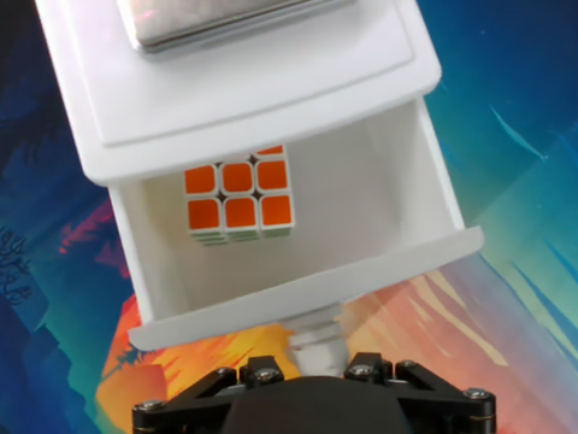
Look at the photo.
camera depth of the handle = 26 centimeters
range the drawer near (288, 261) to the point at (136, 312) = 15 centimeters
